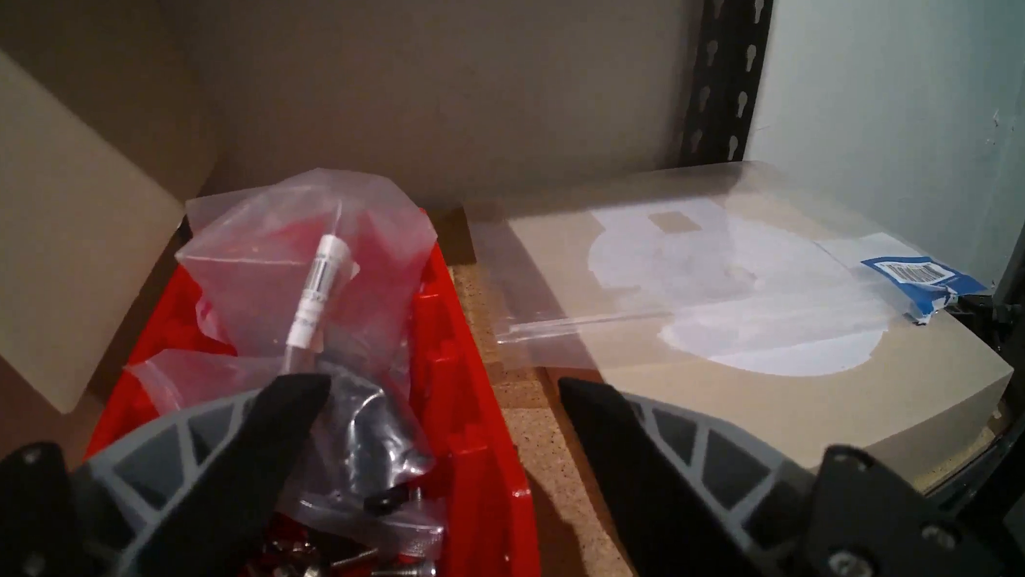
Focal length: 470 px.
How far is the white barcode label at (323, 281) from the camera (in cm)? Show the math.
Actual size ~ 3.3 cm
Endpoints: (299, 348), (339, 238)
Size in the image = sqrt((339 - 299)**2 + (348 - 238)**2) = 117 px
Distance = focal length * actual size / size in the image = 470 * 3.3 / 117 = 13.3 cm
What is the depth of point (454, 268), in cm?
31.1
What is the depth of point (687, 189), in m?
0.30
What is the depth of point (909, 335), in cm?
16.2
